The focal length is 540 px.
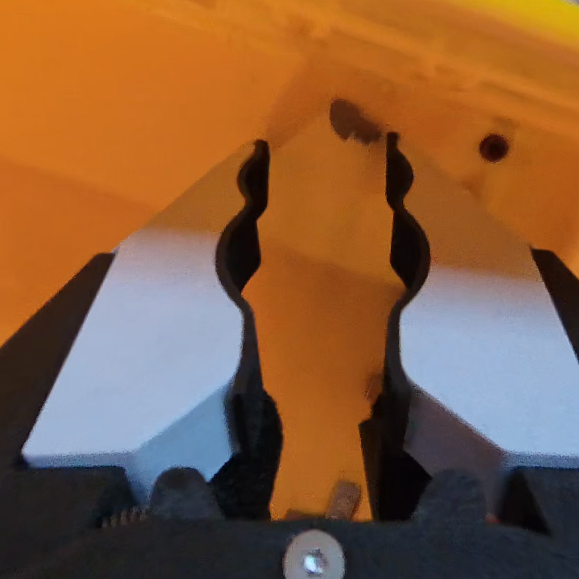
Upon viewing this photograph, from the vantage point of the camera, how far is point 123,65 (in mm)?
148

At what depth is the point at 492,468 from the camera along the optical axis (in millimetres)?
66

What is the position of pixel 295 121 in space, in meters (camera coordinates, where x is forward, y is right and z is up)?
(0.150, 0.002, 0.050)

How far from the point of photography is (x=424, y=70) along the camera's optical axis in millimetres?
92

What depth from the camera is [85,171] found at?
0.163 m

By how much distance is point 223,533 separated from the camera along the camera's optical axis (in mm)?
58

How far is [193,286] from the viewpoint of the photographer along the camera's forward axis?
0.090m

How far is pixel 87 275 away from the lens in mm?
94

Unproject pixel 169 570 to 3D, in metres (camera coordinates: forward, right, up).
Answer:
(0.057, -0.011, -0.025)

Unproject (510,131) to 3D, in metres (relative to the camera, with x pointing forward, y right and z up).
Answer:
(0.139, 0.062, 0.045)

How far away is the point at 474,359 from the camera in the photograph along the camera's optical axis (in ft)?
0.248

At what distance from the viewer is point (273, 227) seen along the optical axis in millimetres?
165
